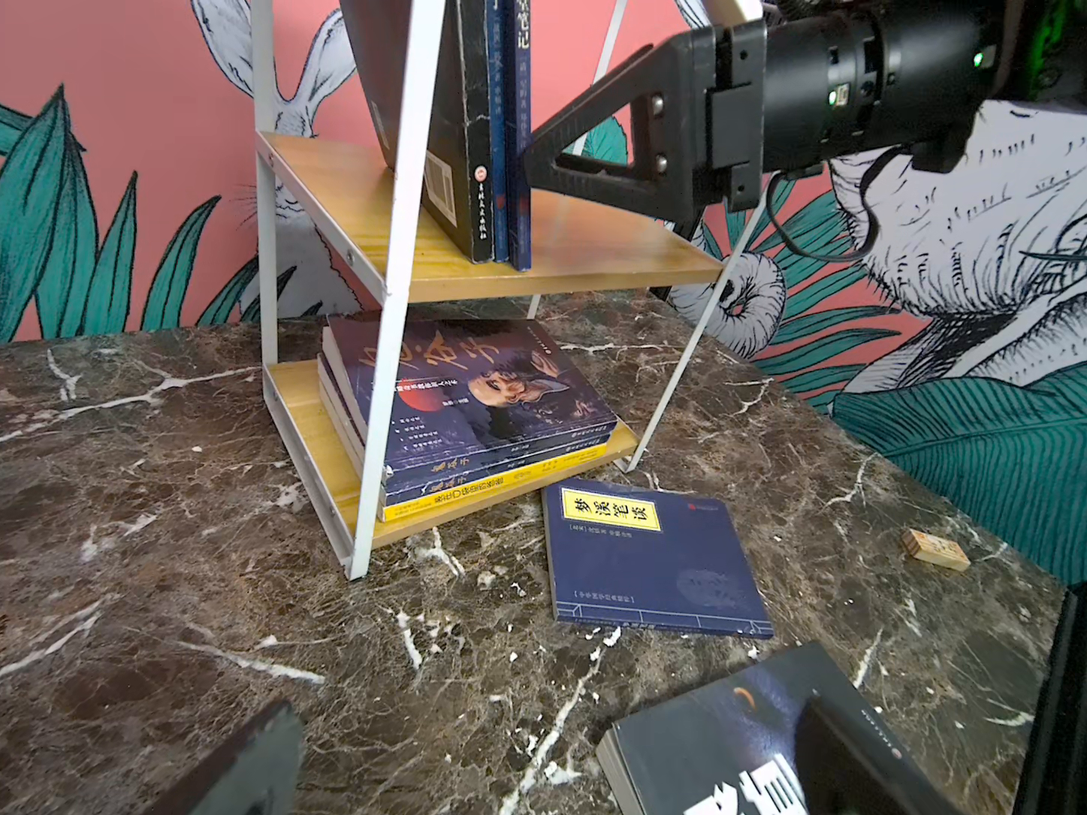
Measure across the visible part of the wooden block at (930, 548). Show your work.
Physical span ≈ 7.1 cm
Opposite edges: (902, 540), (968, 559)
Span in the image = √((968 − 902)² + (559 − 540)²) = 69 px
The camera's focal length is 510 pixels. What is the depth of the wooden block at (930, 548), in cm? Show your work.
Distance from the camera = focal length × physical span / span in the image = 510 × 7.1 / 69 = 52.5 cm
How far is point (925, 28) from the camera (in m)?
0.21
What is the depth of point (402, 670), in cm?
31.5
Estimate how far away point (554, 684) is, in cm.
33.6
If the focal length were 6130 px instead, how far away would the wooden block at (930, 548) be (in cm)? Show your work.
Distance from the camera = focal length × physical span / span in the image = 6130 × 7.1 / 69 = 630.8 cm
